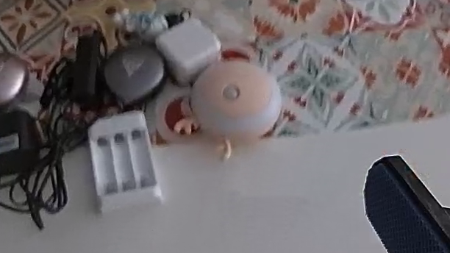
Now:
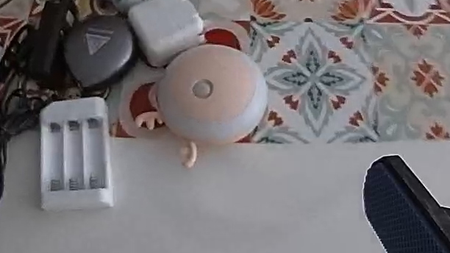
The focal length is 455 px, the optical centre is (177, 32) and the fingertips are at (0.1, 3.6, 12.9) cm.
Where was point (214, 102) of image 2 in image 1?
[242, 103]
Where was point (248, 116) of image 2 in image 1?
[270, 113]
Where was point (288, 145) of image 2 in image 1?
[303, 136]
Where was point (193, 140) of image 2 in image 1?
[227, 136]
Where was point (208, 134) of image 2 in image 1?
[241, 128]
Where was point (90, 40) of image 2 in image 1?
[127, 65]
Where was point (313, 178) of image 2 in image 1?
[328, 160]
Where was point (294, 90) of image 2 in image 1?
[301, 92]
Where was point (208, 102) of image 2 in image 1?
[237, 103]
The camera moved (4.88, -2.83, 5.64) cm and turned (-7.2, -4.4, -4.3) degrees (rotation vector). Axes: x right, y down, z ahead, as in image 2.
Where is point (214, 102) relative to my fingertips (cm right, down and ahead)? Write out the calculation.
Match in image 1: (242, 103)
Lens distortion: small
Corrected for the turn = (242, 103) rotated by (7.2, 4.4, 4.3) degrees = (274, 52)
Disparity in x = 274 - 214 = 60 px
Pixels from centre = 274 - 177 = 97 px
Depth = (focal length * move right - pixels from centre * move ahead) / disparity = (455 * 4.88 - 97 * 5.64) / 60 = (2220.4 - 547.08) / 60 = 1673.32 / 60 = 27.9 cm
Right of the camera = (x - centre x) * depth / focal length = (214 - 177) * 27.9 / 455 = 2.3 cm
Down from the camera = (y - centre y) * depth / focal length = (102 - 32) * 27.9 / 455 = 4.3 cm
From the fingertips = (right, down, depth) - fingertips = (2.3, 4.3, 27.9) - (0.1, 3.6, 12.9) = (2.2, 0.7, 15.0) cm
Would closing now pinch that exact spot? no
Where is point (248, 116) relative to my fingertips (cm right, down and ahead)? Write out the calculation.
Match in image 1: (270, 113)
Lens distortion: small
Corrected for the turn = (270, 113) rotated by (7.2, 4.4, 4.3) degrees = (301, 64)
Disparity in x = 301 - 248 = 53 px
Pixels from centre = 301 - 177 = 124 px
Depth = (focal length * move right - pixels from centre * move ahead) / disparity = (455 * 4.88 - 124 * 5.64) / 53 = (2220.4 - 699.36) / 53 = 1521.04 / 53 = 28.7 cm
Right of the camera ~ 4.6 cm
Down from the camera ~ 5.4 cm
From the fingertips = (right, down, depth) - fingertips = (4.6, 5.4, 28.7) - (0.1, 3.6, 12.9) = (4.5, 1.8, 15.8) cm
Would closing now pinch that exact spot? no
